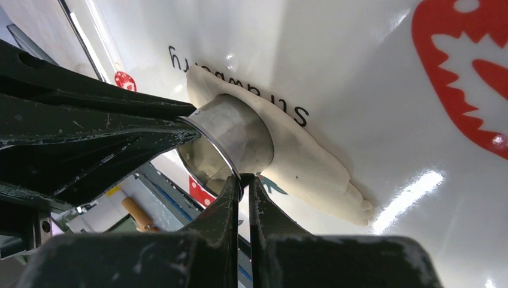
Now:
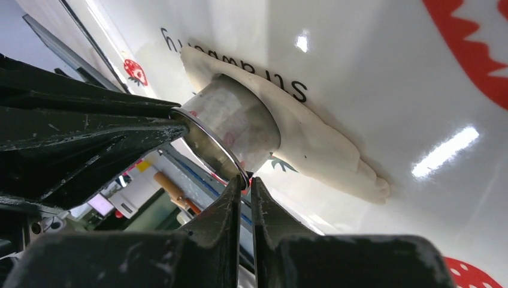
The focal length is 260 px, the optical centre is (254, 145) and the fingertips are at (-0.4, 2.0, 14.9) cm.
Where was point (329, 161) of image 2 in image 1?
[320, 182]
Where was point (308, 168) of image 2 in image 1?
[297, 189]
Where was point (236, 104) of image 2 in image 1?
[239, 120]
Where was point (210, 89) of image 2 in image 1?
[215, 104]
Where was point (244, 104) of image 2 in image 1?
[246, 121]
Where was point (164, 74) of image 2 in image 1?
[159, 89]
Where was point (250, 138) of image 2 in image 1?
[246, 152]
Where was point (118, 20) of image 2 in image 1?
[118, 36]
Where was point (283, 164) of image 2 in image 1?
[270, 185]
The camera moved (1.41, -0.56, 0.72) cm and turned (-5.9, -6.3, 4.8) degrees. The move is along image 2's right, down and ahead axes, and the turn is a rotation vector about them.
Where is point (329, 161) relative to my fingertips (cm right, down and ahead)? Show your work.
Same point in image 1: (320, 182)
Lens distortion: small
With the camera's turn undone = (320, 182) rotated by (5.9, 6.3, -4.8) degrees = (353, 149)
Shift in x = 353 - 329 = 24 px
Pixels from centre = 353 - 254 = 99 px
Depth = (focal length · move right - pixels from centre · move ahead) / shift = (260 · 1.41 - 99 · 0.72) / 24 = (366.6 - 71.28) / 24 = 295.32 / 24 = 12.3 cm
Right of the camera = (x - centre x) · depth / focal length = (329 - 254) · 12.3 / 260 = 3.5 cm
Down from the camera = (y - centre y) · depth / focal length = (161 - 145) · 12.3 / 260 = 0.8 cm
From the fingertips = (right, down, depth) - fingertips = (3.5, 0.8, 12.3) - (-0.4, 2.0, 14.9) = (3.9, -1.2, -2.6) cm
Is that point where the fingertips would close? no
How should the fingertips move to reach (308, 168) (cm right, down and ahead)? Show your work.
Same point in image 1: (297, 189)
Lens distortion: small
With the camera's turn undone = (297, 189) rotated by (5.9, 6.3, -4.8) degrees = (329, 158)
Shift in x = 329 - 308 = 21 px
Pixels from centre = 329 - 254 = 75 px
Depth = (focal length · move right - pixels from centre · move ahead) / shift = (260 · 1.41 - 75 · 0.72) / 21 = (366.6 - 54) / 21 = 312.6 / 21 = 14.9 cm
Right of the camera = (x - centre x) · depth / focal length = (308 - 254) · 14.9 / 260 = 3.1 cm
Down from the camera = (y - centre y) · depth / focal length = (168 - 145) · 14.9 / 260 = 1.3 cm
From the fingertips = (right, down, depth) - fingertips = (3.1, 1.3, 14.9) - (-0.4, 2.0, 14.9) = (3.5, -0.7, 0.0) cm
Is that point where the fingertips would close? maybe
